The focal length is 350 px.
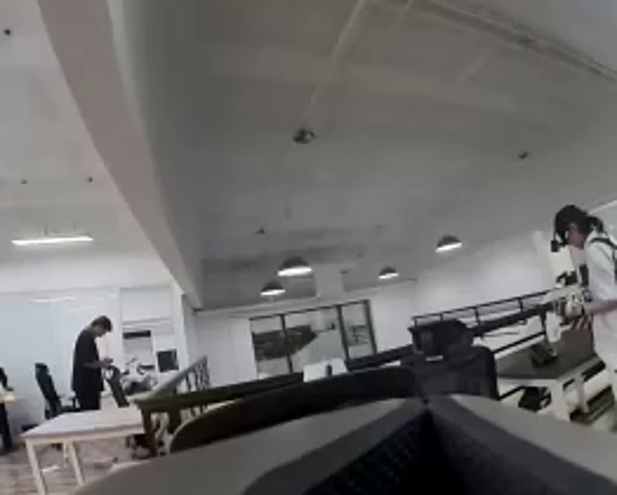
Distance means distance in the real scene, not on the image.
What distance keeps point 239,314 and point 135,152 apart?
524.2cm

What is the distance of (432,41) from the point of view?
2.770 meters

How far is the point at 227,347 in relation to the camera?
21.618 ft

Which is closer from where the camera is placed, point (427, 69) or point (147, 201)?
point (147, 201)

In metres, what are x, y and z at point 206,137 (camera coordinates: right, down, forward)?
(-1.210, -1.238, 4.074)

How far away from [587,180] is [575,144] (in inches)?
24.90

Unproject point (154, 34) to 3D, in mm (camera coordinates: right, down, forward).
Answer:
(-861, -1087, 1707)

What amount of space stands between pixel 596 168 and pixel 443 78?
3091 mm

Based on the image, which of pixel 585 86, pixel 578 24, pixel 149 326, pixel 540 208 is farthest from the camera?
pixel 149 326

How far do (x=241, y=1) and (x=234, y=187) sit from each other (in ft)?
10.548

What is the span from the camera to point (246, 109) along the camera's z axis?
3656 mm

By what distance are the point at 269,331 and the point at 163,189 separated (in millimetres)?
4672

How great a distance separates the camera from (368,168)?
5.293 m

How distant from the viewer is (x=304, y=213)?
255.24 inches

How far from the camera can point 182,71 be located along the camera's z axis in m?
2.941

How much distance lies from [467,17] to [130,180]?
109.38 inches

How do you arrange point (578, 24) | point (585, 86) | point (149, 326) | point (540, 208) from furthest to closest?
point (149, 326) → point (540, 208) → point (585, 86) → point (578, 24)

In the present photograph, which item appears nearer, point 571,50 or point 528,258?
point 571,50

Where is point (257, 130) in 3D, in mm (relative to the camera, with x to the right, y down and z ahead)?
(-615, -1331, 4061)

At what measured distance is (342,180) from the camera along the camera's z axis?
559.2cm

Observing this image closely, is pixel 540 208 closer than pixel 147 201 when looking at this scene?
No

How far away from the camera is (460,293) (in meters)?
6.041

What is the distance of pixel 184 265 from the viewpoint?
4395 millimetres
